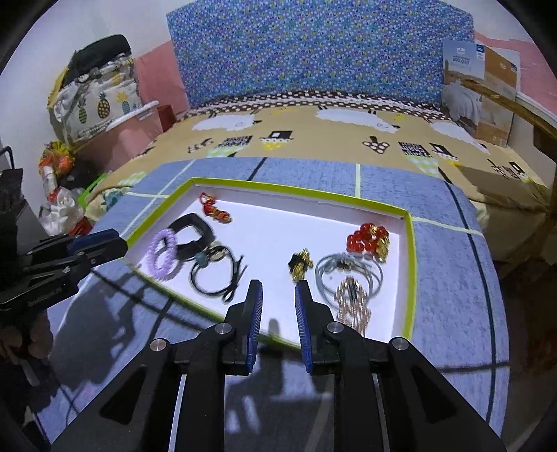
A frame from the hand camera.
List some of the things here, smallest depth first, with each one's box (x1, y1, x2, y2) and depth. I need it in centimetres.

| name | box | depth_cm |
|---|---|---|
| red bead bracelet | [346, 223, 390, 261] | 18.0 |
| black cord bracelet | [189, 245, 246, 303] | 18.0 |
| black and gold bracelet | [288, 248, 313, 283] | 18.0 |
| purple beaded bracelet | [146, 228, 177, 279] | 19.3 |
| black wristband | [168, 213, 215, 261] | 20.5 |
| pink plastic container | [79, 101, 163, 172] | 78.1 |

